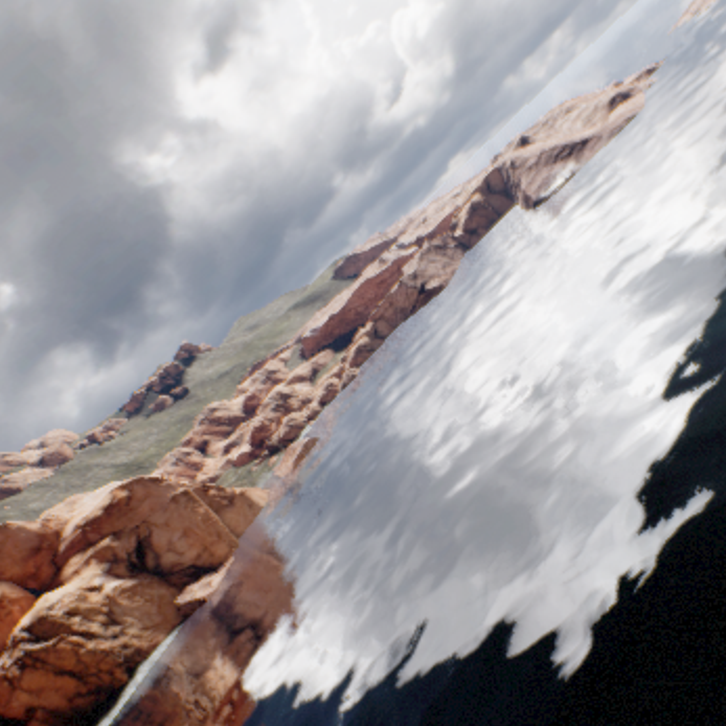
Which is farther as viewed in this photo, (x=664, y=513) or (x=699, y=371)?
(x=699, y=371)

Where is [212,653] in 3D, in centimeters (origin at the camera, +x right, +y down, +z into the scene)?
(-1710, 3415, 7849)

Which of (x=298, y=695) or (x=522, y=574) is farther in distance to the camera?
(x=298, y=695)

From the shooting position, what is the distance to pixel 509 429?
202 feet

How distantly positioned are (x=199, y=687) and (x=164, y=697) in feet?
31.9

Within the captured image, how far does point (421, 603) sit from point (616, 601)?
1944 centimetres

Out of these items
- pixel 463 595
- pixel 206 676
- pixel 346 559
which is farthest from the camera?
pixel 206 676

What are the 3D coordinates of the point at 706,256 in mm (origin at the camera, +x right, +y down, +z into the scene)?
(30831, -9480, 57155)

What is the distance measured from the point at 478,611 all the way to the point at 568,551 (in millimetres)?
7532

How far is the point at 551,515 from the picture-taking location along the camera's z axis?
44.2 metres

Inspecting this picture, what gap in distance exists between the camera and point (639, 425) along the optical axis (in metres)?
44.3

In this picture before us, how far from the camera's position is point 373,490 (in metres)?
79.1

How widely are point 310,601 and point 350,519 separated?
1243cm

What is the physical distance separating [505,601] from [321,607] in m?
27.7

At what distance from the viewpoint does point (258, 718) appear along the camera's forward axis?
55682mm

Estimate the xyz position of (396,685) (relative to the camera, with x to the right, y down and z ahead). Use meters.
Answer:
(2.27, 21.70, 43.02)

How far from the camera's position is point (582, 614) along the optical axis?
111 feet

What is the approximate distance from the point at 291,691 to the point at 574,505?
29.3 m

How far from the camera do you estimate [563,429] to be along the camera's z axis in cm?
5273

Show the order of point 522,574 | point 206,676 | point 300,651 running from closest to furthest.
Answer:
1. point 522,574
2. point 300,651
3. point 206,676

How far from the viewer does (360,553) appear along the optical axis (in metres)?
66.6

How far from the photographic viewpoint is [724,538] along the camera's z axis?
29927 mm

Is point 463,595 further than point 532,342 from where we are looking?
No
